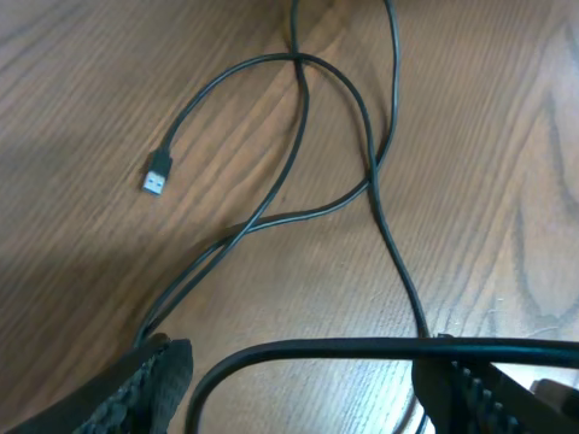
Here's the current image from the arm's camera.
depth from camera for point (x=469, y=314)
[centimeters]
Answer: Roughly 26.5 centimeters.
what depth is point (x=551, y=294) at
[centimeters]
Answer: The camera is 27.3 centimeters from point (x=551, y=294).
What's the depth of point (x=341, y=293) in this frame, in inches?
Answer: Depth: 10.4 inches.
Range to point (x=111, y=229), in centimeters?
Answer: 26.7 centimeters or so.
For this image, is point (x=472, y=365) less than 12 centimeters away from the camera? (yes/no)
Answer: yes
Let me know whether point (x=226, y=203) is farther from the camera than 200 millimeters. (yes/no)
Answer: yes
